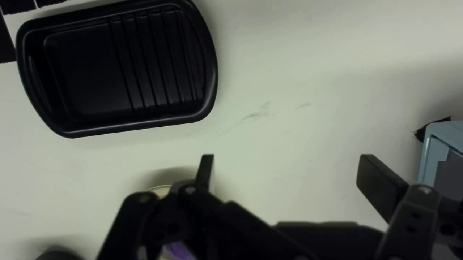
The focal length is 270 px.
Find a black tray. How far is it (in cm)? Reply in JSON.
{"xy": [87, 72], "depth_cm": 35.8}
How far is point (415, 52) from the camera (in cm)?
31.4
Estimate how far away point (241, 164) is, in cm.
38.5
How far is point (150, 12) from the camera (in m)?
0.32
